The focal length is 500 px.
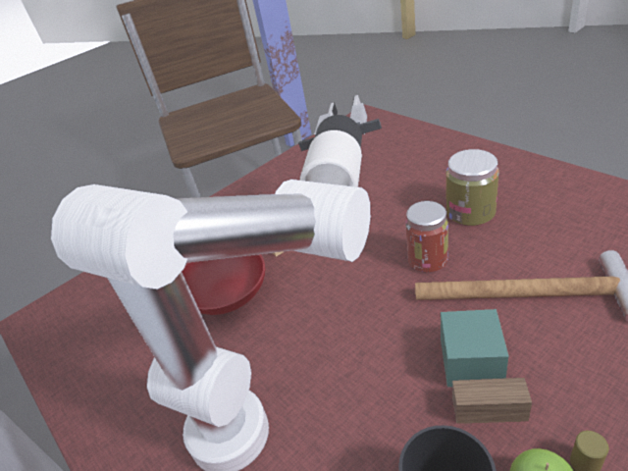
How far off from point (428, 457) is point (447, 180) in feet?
1.46

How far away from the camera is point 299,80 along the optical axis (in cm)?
232.4

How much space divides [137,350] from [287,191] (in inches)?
15.82

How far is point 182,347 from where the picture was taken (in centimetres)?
46.4

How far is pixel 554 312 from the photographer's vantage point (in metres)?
0.67

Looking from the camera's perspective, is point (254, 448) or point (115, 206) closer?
point (115, 206)

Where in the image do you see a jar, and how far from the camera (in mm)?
(427,236), 714 mm

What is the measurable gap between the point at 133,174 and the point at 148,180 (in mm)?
128

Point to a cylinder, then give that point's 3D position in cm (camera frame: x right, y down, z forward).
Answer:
[589,451], at (26.9, 21.1, 48.5)

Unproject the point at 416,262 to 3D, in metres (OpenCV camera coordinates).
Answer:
(0.156, 0.041, 0.756)

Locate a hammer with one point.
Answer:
(539,287)

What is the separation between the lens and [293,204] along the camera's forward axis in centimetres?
47.2

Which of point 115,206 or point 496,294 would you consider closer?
point 115,206

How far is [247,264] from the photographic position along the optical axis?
82.7 cm

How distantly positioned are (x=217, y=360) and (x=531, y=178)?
26.56 inches

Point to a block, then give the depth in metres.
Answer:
(491, 400), 0.547 metres

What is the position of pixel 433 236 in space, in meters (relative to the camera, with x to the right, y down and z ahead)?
(0.171, 0.002, 0.714)

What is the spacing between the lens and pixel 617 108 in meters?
2.21

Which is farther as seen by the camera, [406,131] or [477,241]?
[406,131]

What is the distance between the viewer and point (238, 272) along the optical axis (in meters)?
0.83

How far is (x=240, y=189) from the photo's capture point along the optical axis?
104.1cm
